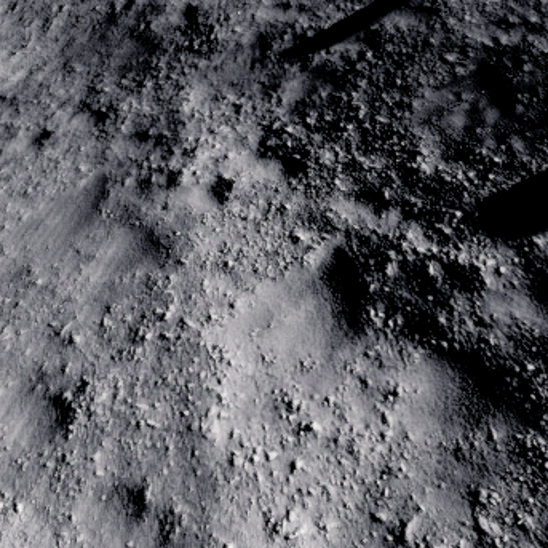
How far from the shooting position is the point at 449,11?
27.9ft

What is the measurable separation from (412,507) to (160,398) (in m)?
2.39

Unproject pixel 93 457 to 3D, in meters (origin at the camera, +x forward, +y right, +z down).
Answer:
(4.47, -1.59, 1.63)

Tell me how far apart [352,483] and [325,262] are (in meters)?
2.40

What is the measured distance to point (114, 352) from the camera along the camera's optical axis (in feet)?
17.3

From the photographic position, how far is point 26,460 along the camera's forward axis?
4648mm

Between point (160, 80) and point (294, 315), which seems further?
point (160, 80)

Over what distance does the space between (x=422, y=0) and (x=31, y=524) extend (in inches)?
371

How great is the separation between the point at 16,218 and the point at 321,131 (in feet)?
15.1

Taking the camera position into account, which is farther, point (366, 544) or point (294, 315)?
point (294, 315)

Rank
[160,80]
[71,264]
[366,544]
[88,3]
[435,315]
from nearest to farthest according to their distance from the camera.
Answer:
[366,544] < [435,315] < [71,264] < [160,80] < [88,3]

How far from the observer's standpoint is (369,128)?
720 cm

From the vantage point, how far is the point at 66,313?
5868 mm

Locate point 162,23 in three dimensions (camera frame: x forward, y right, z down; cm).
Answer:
(1070, -226, -507)

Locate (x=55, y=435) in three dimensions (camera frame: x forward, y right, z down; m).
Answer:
(4.75, -2.04, 1.52)

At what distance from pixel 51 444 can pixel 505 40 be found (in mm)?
8023

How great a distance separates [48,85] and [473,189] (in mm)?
8439

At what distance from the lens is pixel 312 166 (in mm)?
6778

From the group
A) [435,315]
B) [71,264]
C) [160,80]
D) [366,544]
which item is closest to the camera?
[366,544]

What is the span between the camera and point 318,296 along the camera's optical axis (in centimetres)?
518

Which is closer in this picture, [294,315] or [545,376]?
[545,376]

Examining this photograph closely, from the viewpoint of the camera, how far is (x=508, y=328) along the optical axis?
4.49 m

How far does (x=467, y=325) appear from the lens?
4.64 meters
